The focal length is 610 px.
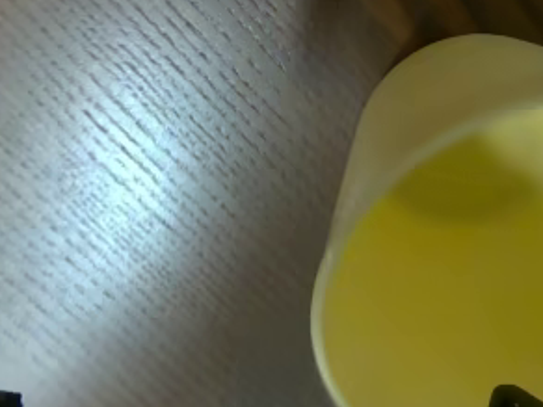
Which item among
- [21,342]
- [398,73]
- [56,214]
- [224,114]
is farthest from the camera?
[21,342]

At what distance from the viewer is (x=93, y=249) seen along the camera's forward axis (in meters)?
0.202

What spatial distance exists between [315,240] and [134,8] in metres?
0.087

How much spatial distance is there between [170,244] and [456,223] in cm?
8.9

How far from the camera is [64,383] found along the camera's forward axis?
0.233m

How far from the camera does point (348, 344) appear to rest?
116mm

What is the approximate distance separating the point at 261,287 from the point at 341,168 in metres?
0.051

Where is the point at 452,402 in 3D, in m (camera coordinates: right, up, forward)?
(0.038, -0.042, 0.130)

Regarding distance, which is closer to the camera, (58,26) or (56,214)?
(58,26)

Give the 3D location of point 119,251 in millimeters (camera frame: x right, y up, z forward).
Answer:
(-51, -16, 201)

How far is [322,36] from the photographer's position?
0.163 meters

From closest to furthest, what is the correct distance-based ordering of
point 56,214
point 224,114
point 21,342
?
point 224,114 < point 56,214 < point 21,342

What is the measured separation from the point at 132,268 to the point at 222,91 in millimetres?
71

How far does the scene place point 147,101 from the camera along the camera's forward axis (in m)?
0.175

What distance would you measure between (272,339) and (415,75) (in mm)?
110

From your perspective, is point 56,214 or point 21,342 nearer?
point 56,214

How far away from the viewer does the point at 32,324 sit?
220 millimetres

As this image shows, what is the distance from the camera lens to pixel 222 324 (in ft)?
0.692

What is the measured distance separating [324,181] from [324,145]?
0.011 m

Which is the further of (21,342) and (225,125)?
(21,342)

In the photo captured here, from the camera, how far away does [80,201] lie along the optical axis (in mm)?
193

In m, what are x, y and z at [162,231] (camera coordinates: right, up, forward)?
(-0.036, -0.009, 0.196)

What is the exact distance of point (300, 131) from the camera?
0.176m
